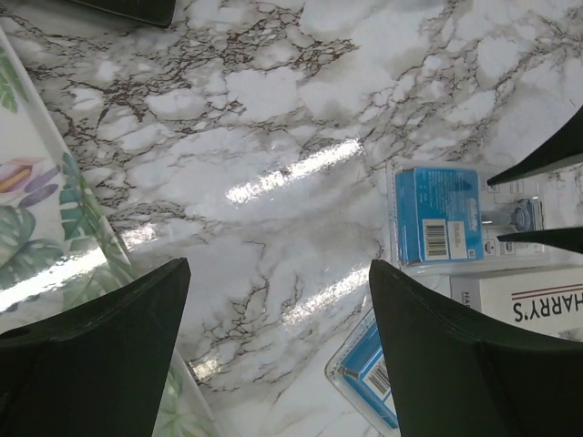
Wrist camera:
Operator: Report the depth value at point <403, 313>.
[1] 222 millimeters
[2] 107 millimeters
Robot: 2
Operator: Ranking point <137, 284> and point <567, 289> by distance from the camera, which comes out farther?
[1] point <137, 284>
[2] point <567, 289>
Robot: 2
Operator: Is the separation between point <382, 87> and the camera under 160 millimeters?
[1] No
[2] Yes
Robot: 1
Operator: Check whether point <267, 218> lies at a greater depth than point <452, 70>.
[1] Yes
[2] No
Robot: 2
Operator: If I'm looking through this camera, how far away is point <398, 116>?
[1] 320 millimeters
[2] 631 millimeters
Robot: 1
